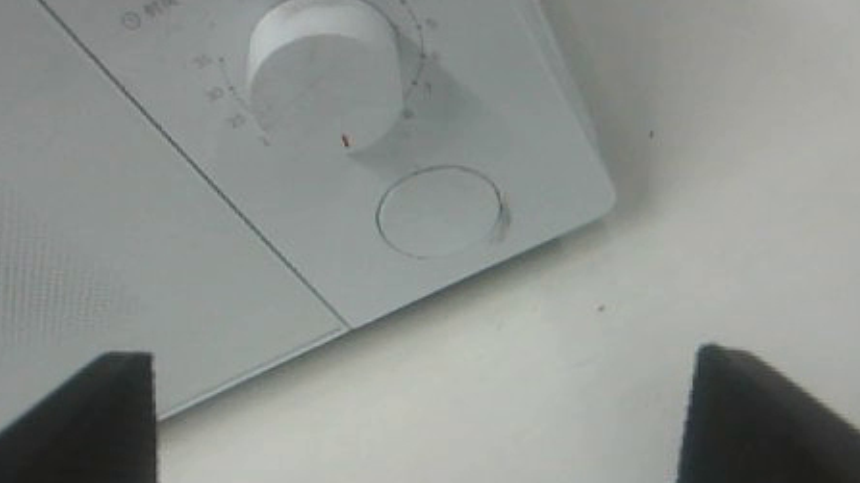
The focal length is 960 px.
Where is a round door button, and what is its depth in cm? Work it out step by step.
Pixel: (441, 212)
Edges: (379, 231), (498, 192)
Span in the image = √((498 - 379)² + (231 - 192)²) = 125 px
Actual span ≈ 3.6 cm
Distance from the camera = focal length · actual span / span in the image = 960 · 3.6 / 125 = 27.6 cm
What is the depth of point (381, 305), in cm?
29.3
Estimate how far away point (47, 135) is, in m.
0.241
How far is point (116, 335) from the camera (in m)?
0.290
